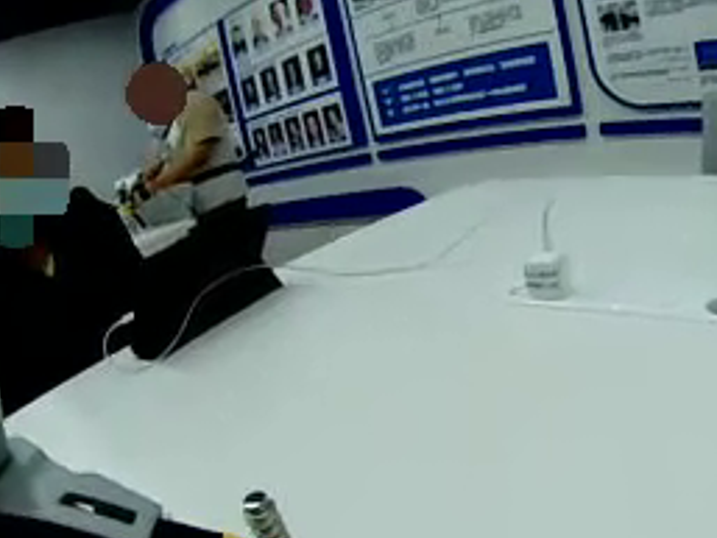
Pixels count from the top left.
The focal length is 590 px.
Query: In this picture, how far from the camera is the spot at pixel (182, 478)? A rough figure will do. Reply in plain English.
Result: In camera coordinates, the spot at pixel (182, 478) has a depth of 40 cm.
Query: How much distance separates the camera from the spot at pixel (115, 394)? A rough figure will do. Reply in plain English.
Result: The distance from the camera to the spot at pixel (115, 394) is 61 cm.
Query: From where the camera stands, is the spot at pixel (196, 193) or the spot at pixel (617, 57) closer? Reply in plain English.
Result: In the comparison between the spot at pixel (196, 193) and the spot at pixel (617, 57), the closer to the camera is the spot at pixel (617, 57).
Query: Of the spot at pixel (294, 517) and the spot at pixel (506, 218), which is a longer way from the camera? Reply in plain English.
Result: Comparing how far the spot at pixel (294, 517) and the spot at pixel (506, 218) are from the camera, the farther is the spot at pixel (506, 218).
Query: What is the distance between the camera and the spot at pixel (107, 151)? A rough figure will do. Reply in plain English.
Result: From the viewpoint of this photo, the spot at pixel (107, 151) is 448 cm away.
